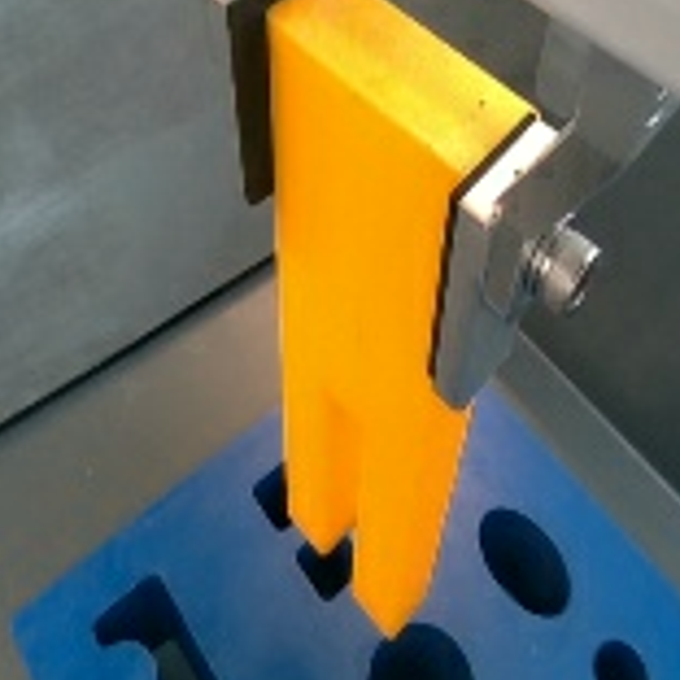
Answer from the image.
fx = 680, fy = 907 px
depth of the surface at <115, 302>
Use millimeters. Estimated at 403 millimeters.
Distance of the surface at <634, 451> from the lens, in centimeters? About 39.1 centimeters from the camera.
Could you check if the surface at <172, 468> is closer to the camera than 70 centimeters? yes
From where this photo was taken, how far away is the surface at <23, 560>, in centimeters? 33.8 centimeters.
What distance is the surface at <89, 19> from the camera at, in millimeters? About 408 millimeters from the camera.
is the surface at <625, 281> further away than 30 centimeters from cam yes
